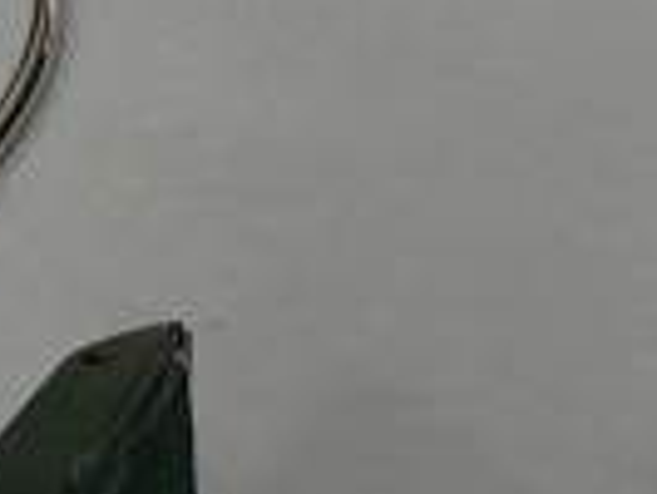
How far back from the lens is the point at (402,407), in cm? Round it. 12 cm
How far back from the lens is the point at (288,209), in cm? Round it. 13 cm
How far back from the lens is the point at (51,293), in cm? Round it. 13 cm
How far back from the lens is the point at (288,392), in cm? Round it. 12 cm
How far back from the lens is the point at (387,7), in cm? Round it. 15 cm
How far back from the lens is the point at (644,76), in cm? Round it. 14 cm
